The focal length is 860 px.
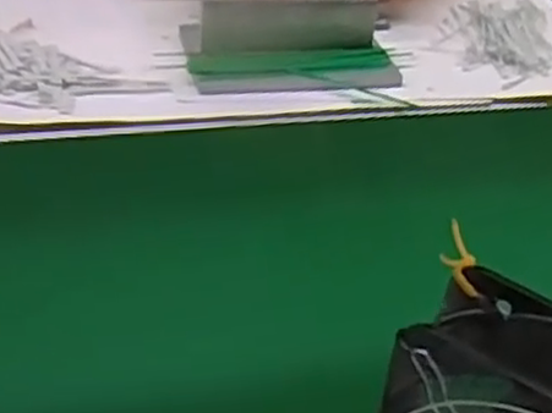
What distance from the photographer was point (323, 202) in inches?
49.00

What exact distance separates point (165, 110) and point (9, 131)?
0.133 m

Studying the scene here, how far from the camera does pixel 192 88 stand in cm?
78.7

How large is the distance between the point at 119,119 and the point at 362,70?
0.233 metres

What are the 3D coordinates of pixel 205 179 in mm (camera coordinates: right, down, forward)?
(-98, -38, 1211)

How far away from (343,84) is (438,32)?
177mm

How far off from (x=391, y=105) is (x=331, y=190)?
46.9 centimetres

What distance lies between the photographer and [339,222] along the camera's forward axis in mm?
1251

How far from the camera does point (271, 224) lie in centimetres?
124.1

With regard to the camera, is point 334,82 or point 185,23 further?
point 185,23

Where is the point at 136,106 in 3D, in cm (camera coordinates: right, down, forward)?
(-12.1, -8.6, 76.3)

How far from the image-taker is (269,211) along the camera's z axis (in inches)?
48.73

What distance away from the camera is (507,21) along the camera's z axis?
939 millimetres

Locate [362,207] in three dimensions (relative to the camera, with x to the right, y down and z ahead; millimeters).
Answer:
(126, 1, 1248)

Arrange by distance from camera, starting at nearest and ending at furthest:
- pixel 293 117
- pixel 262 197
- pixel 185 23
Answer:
pixel 293 117 < pixel 185 23 < pixel 262 197

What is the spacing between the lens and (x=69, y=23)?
0.862 meters

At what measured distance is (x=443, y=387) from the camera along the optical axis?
33.3 cm

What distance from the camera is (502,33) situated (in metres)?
0.914

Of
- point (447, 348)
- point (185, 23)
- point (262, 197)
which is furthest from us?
point (262, 197)

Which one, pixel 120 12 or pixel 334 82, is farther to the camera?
pixel 120 12

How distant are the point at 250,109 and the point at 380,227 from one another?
520mm

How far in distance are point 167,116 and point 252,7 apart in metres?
0.152

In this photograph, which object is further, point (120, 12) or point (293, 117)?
point (120, 12)
